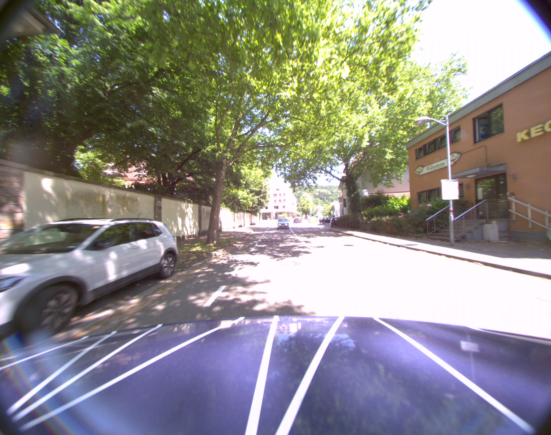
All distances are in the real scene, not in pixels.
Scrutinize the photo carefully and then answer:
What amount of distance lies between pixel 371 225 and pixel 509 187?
25.5 ft

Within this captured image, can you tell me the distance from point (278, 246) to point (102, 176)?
25.7m

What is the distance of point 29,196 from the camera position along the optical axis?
536 cm

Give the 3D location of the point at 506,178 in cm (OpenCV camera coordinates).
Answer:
(1090, -194, 917)

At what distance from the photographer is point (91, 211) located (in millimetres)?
7110

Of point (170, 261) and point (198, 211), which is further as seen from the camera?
point (198, 211)

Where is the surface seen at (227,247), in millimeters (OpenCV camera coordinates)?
(-2704, 1548, 10634)

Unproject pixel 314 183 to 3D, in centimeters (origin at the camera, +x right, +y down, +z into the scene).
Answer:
(460, -432, 2331)

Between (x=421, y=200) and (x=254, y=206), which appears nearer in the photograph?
(x=421, y=200)

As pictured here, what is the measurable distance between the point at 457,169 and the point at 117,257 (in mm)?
16528

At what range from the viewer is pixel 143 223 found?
9.76 meters

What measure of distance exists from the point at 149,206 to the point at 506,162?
58.5 ft

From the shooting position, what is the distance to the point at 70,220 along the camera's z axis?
640 centimetres

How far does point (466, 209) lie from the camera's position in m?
11.2

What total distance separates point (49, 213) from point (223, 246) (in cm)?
659

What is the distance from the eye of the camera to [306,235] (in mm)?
18912

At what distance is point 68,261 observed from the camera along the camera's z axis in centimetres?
291

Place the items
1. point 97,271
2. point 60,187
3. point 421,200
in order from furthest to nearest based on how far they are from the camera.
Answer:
1. point 421,200
2. point 60,187
3. point 97,271

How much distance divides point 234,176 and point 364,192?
19.2m

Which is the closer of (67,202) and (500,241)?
(67,202)

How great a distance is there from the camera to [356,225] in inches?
751

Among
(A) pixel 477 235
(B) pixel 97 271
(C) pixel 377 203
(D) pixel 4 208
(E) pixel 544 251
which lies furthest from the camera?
(C) pixel 377 203

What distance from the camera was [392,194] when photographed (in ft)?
86.1
